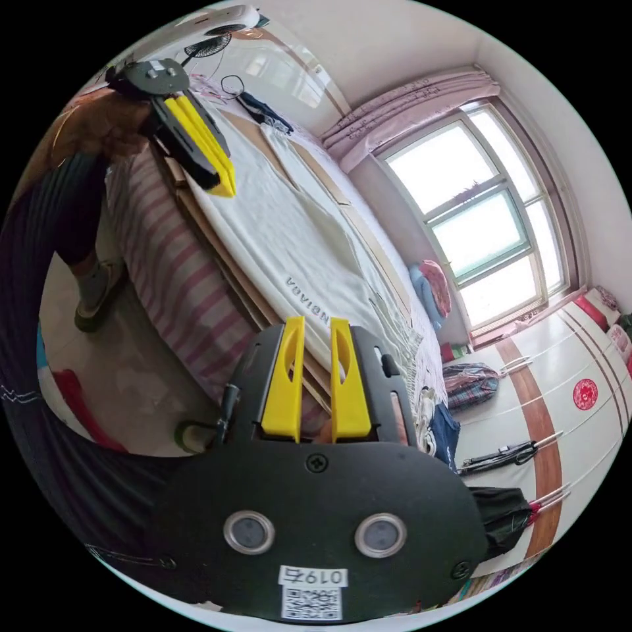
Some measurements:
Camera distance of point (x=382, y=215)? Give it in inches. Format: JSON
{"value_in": 100.5}

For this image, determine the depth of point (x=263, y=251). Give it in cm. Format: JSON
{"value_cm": 34.2}

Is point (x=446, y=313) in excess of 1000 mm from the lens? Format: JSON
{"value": true}

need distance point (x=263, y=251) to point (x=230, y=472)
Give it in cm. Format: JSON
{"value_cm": 36.0}

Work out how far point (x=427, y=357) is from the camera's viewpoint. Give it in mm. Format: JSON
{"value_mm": 1319}

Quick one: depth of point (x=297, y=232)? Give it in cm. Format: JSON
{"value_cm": 46.5}

